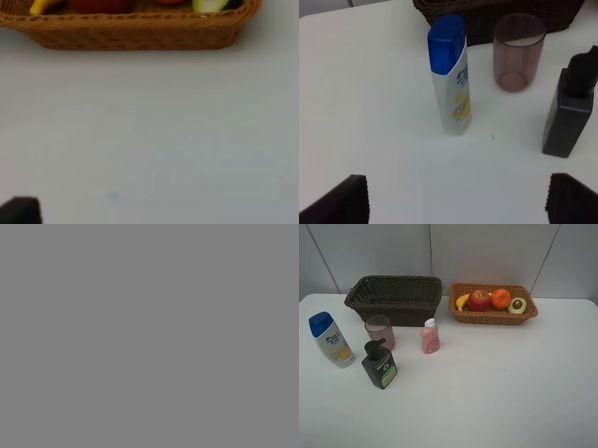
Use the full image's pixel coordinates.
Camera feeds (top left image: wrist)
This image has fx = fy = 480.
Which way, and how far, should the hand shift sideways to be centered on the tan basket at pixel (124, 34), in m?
0.105 left

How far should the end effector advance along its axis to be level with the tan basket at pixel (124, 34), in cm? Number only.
40.7

